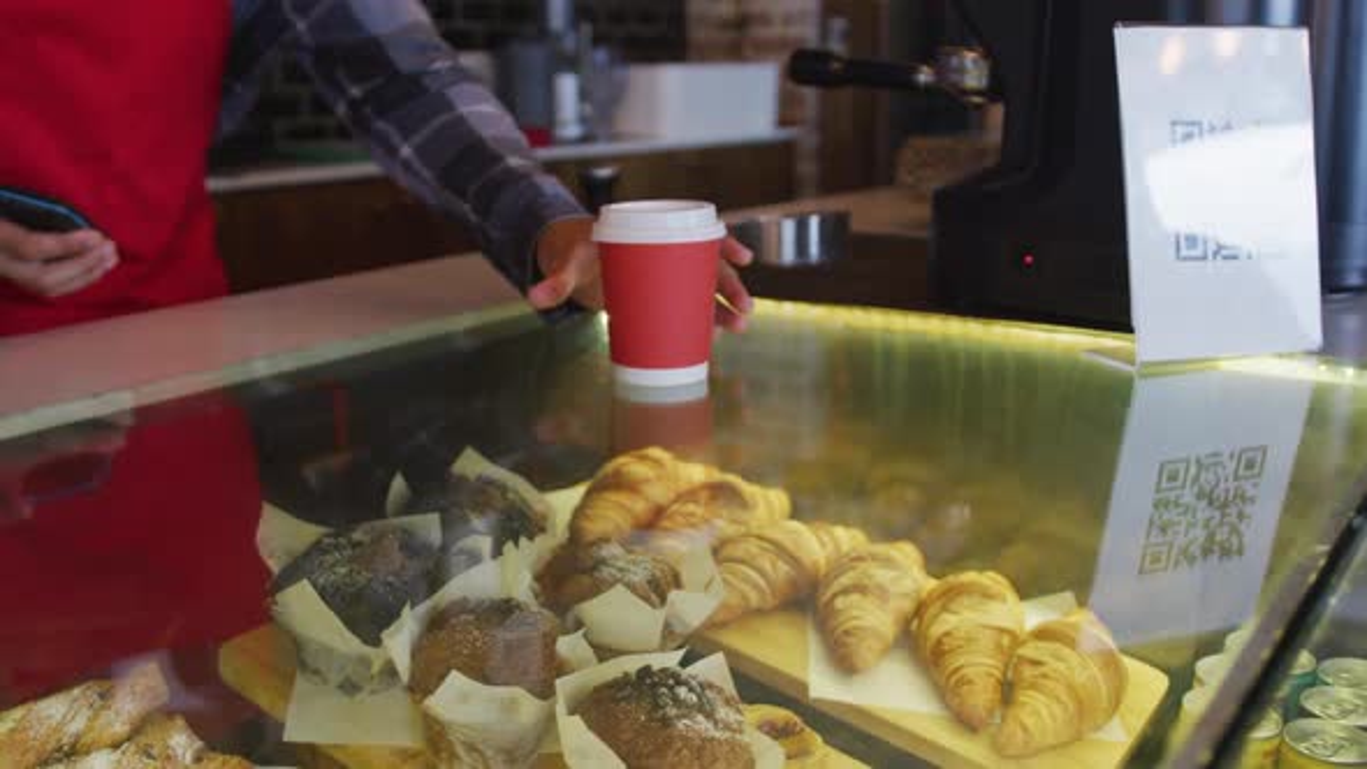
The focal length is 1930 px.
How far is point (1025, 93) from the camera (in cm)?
160.2
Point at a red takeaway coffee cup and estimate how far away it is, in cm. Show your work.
Pixel: (659, 288)
Endpoints: (659, 200), (659, 385)
Span in the image = 385 - 200 = 185 px
Actual span: about 13.0 cm
Depth = focal length * actual span / span in the image = 1930 * 13.0 / 185 = 135.6 cm
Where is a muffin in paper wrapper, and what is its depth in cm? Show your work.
Pixel: (318, 617)
Endpoints: (304, 522), (353, 693)
Span in the image = sqrt((353 - 304)^2 + (693 - 522)^2) = 178 px
Actual span: about 9.0 cm
Depth = focal length * actual span / span in the image = 1930 * 9.0 / 178 = 97.6 cm
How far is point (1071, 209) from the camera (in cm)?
155.9
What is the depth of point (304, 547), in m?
1.06
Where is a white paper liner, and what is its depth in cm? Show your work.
Pixel: (911, 675)
Endpoints: (807, 679), (1117, 716)
Span in the image = sqrt((1117 - 807)^2 + (716 - 679)^2) = 312 px
Actual span: about 15.1 cm
Depth = focal length * actual span / span in the image = 1930 * 15.1 / 312 = 93.4 cm
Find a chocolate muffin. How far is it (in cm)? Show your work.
Pixel: (364, 575)
Endpoints: (272, 582), (429, 573)
Span in the image = sqrt((429 - 272)^2 + (582 - 573)^2) = 157 px
Actual span: about 8.3 cm
Depth = focal length * actual span / span in the image = 1930 * 8.3 / 157 = 102.0 cm
